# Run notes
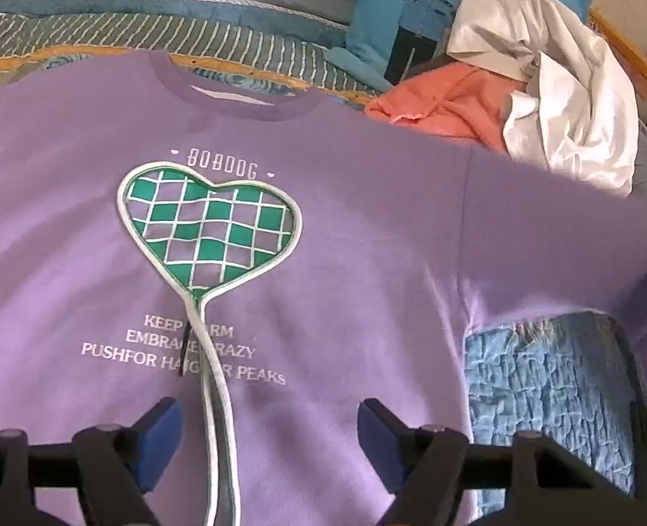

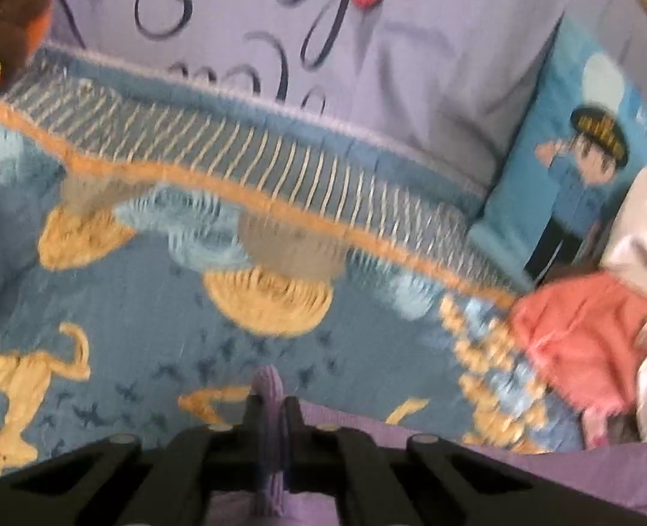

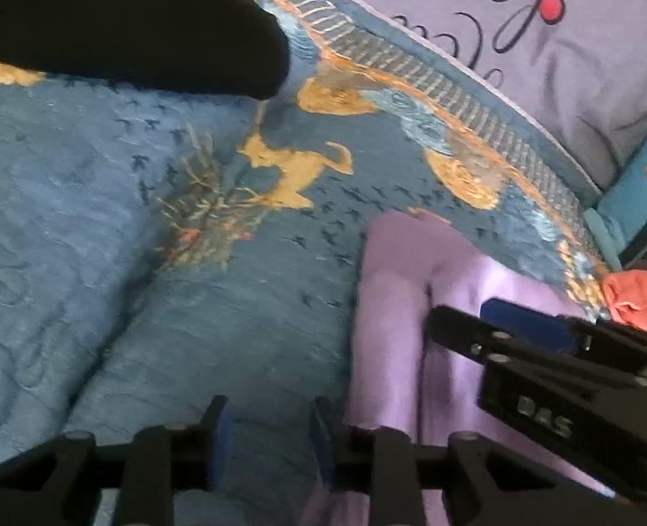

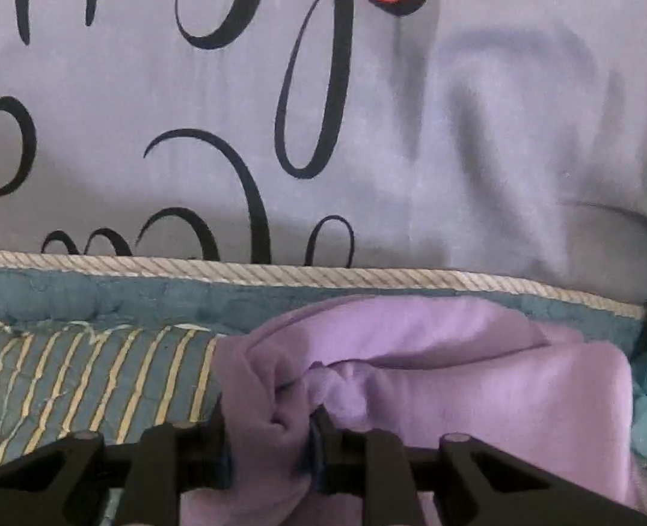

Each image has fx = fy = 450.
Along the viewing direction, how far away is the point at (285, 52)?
About 17.5 cm.
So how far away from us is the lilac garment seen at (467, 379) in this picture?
I'd estimate 16.5 cm.
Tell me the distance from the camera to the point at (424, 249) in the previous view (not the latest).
It's about 27.4 cm away.
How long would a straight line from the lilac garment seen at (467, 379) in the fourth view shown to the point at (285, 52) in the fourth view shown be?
Roughly 15.0 cm.
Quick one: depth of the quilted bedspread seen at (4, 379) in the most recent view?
Maybe 19.8 cm.
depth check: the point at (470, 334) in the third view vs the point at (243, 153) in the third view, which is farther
Probably the point at (243, 153) in the third view.
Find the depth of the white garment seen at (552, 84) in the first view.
I'd say 45.9 cm.
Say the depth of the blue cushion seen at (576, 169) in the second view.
Depth: 48.7 cm.
